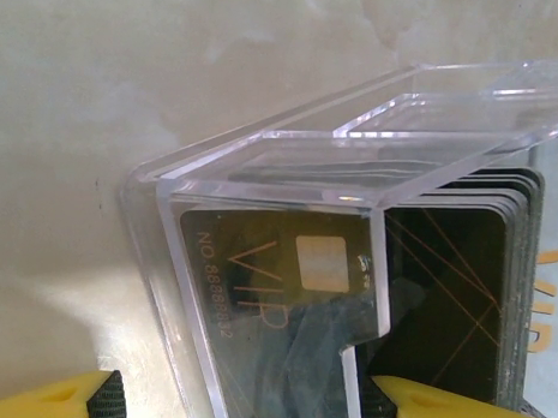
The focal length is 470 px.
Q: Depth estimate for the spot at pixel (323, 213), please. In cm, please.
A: That's 7.2 cm.
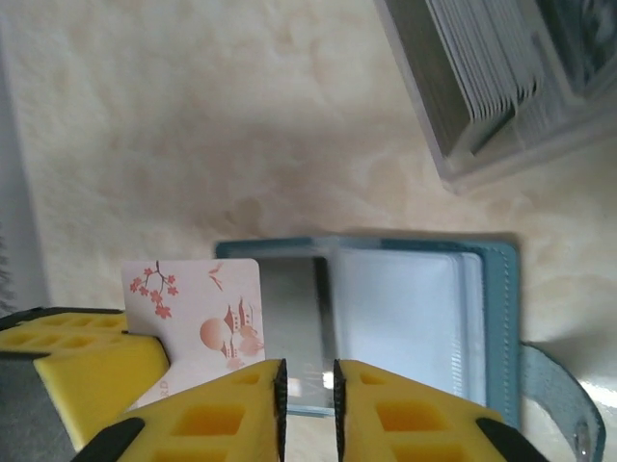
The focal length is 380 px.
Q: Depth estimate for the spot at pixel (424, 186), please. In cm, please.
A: That's 16.2 cm.
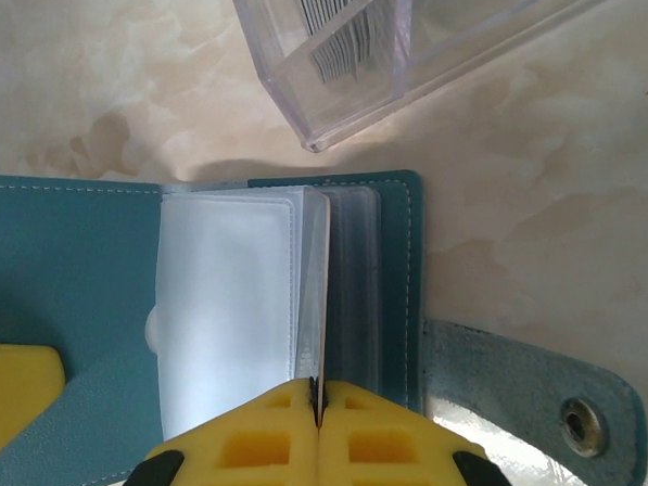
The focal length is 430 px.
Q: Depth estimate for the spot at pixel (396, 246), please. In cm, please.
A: That's 11.9 cm.
